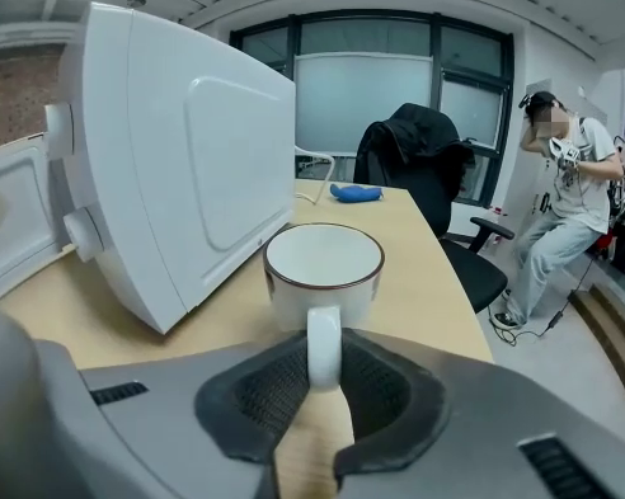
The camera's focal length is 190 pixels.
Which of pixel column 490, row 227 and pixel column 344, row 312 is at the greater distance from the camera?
Pixel column 490, row 227
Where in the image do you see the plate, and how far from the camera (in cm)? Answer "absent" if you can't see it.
absent
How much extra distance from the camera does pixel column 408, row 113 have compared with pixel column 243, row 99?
50.0 centimetres
